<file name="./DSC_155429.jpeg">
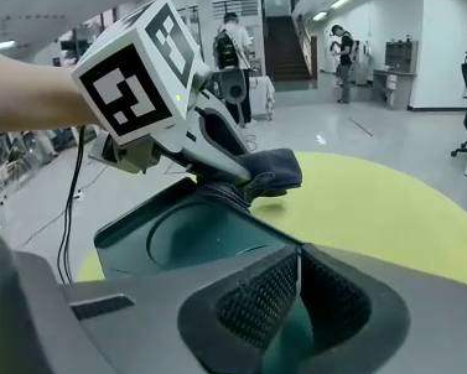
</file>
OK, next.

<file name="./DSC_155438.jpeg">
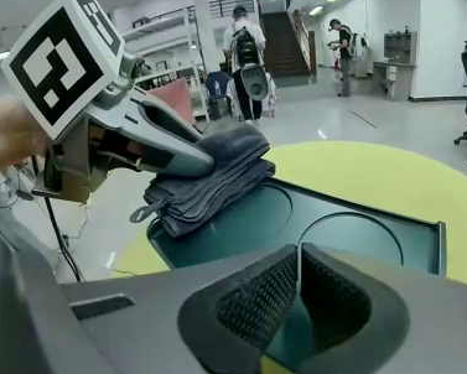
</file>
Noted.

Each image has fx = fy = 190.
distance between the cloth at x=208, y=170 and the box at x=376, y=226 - 17 centimeters
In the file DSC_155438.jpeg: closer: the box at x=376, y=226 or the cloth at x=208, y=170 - the box
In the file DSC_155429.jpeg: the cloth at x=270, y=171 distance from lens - 23 centimeters
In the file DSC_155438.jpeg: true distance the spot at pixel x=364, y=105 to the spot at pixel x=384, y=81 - 108 centimeters
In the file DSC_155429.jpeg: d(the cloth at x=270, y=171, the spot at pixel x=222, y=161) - 6 centimeters
